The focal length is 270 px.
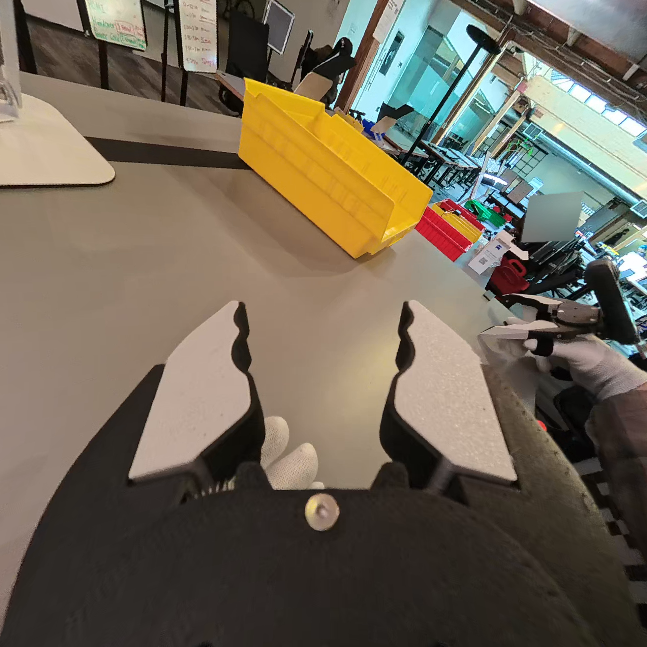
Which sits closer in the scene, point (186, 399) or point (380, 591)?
point (380, 591)

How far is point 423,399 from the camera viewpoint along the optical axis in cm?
7.5

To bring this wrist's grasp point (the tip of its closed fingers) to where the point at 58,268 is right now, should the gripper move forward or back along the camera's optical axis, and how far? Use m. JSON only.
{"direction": "forward", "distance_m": 0.063}

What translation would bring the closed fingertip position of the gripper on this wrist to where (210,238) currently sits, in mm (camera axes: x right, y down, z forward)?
(-127, -84, 162)

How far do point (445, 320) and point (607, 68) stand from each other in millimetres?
8058

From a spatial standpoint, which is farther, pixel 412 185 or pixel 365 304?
pixel 412 185

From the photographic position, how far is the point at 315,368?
257 millimetres

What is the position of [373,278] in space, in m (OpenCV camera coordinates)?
(0.076, -0.069, 0.415)

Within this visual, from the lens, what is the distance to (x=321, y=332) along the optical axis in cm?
29.1

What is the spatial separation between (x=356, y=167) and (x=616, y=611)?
0.61 m

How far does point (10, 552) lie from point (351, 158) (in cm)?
62.8

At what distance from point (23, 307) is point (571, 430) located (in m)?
0.93

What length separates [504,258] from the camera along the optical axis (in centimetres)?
245.7

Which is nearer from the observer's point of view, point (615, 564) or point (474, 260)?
point (615, 564)

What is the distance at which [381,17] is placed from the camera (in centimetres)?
323.2

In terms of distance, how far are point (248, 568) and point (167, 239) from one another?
302 millimetres

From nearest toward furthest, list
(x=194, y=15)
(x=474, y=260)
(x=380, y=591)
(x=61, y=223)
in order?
(x=380, y=591) < (x=61, y=223) < (x=194, y=15) < (x=474, y=260)

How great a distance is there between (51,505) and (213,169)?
0.45 metres

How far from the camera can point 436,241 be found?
1.69 meters

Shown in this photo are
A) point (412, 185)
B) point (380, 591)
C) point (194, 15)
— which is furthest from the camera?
point (194, 15)

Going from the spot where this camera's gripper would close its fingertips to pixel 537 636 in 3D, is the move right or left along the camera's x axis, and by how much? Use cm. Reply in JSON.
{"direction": "right", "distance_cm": 2.9}

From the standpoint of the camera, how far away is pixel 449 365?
0.283 feet

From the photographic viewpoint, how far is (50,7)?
9.009 ft

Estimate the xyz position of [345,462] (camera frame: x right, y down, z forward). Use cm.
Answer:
(1.7, 10.9, 21.3)

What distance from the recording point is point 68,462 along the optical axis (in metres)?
0.14

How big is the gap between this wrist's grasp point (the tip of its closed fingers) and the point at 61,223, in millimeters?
251

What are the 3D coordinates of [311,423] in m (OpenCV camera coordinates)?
(-0.009, 0.081, 0.221)
